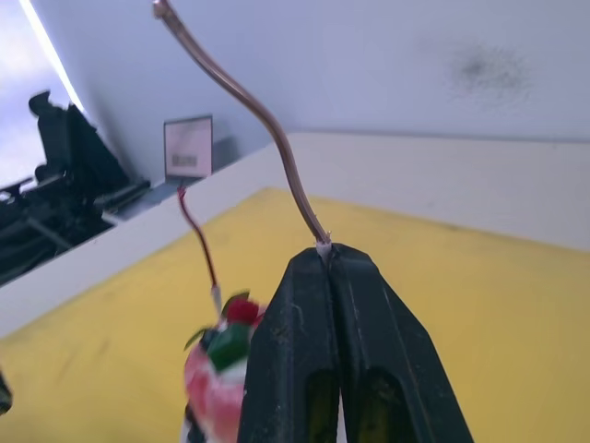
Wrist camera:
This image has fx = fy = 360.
In camera coordinates, pixel [67, 351] has a depth of 354 mm.
Pixel [364, 221] is at a depth of 431 mm.
The range from the camera to pixel [333, 298] is 77 mm.
The distance of pixel [55, 346] from pixel [57, 363] is about 33 mm.
